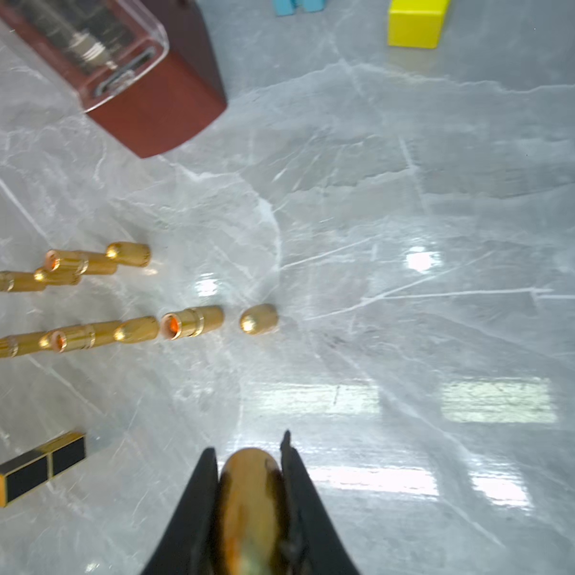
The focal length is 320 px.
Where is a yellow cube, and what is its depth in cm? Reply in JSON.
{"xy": [424, 32], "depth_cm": 19.3}
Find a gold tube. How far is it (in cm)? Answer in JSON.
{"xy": [191, 322], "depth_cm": 21.6}
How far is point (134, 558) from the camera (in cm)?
29.1
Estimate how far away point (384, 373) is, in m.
0.212
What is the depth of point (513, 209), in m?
0.186
